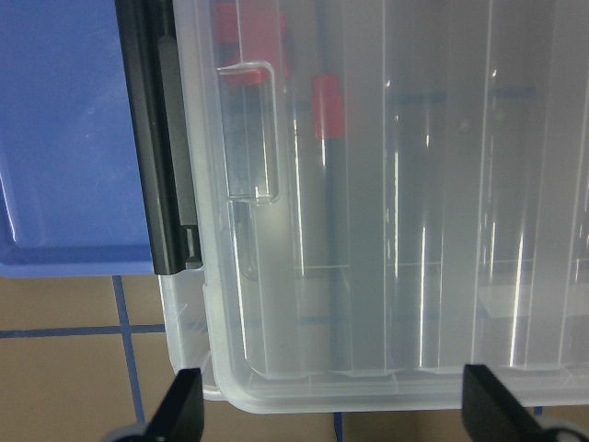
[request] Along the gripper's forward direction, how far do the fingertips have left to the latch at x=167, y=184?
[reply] 11.5 centimetres
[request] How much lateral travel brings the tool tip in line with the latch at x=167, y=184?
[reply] 9.5 centimetres left
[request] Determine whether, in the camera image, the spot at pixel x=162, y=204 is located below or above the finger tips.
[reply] above
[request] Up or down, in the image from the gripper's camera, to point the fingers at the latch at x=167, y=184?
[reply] up
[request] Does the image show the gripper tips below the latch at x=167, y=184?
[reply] yes
